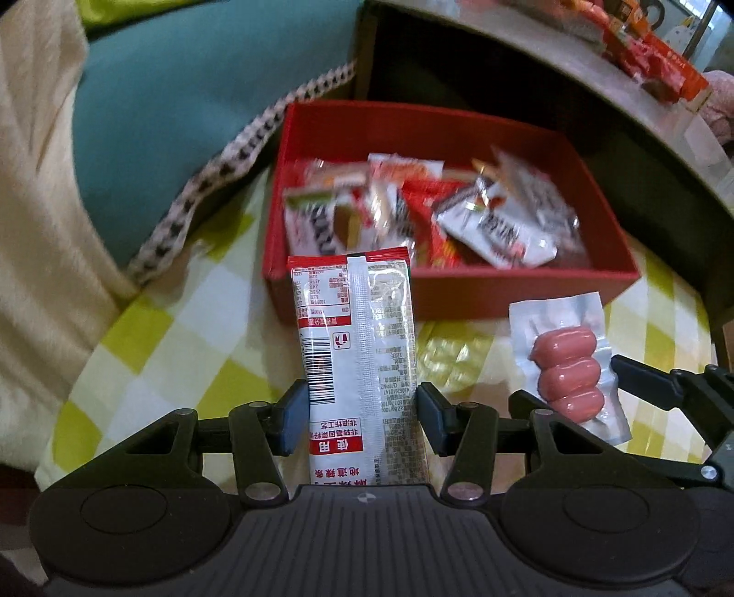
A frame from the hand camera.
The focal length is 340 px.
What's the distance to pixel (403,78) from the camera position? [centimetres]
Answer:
Close to 33.5 centimetres.
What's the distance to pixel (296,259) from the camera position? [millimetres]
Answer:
163 millimetres.
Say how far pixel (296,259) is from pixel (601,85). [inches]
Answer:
Best guess: 14.8 inches.
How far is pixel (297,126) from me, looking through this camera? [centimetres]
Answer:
28.0 centimetres, roughly.
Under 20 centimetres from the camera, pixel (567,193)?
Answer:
no
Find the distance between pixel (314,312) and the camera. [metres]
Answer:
The camera is 0.158 metres from pixel (314,312).
